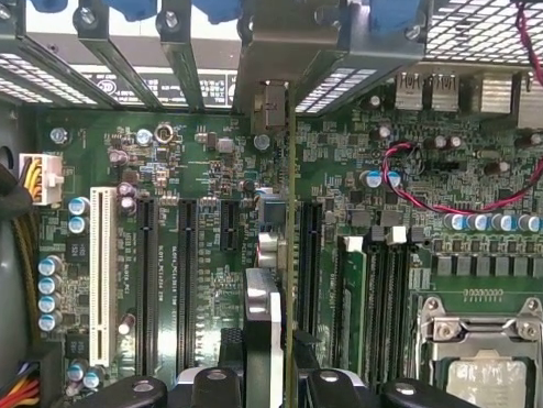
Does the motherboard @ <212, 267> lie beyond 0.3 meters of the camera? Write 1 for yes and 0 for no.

0

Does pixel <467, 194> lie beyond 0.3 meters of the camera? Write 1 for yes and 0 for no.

0

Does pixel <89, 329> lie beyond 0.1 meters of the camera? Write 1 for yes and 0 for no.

1

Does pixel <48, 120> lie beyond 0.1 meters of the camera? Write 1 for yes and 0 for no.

1

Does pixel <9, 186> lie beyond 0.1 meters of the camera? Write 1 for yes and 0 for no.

1

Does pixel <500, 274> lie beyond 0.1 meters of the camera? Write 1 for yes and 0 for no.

1

